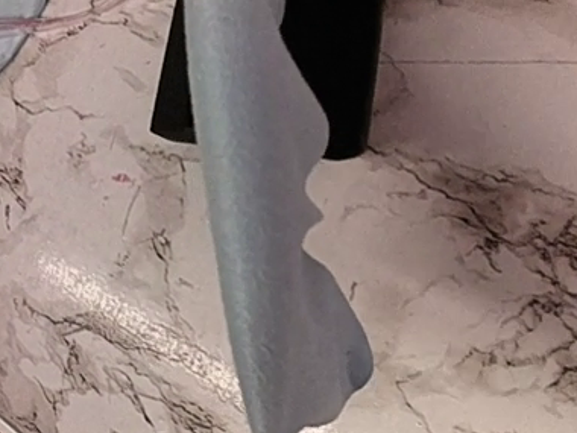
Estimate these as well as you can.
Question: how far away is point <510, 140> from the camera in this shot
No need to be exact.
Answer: about 0.20 m

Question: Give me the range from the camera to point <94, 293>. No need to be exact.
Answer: about 0.23 m

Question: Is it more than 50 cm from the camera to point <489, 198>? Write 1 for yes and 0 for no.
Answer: 0

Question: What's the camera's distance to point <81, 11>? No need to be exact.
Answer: about 0.24 m

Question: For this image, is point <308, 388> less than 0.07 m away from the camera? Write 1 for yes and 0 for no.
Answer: 0

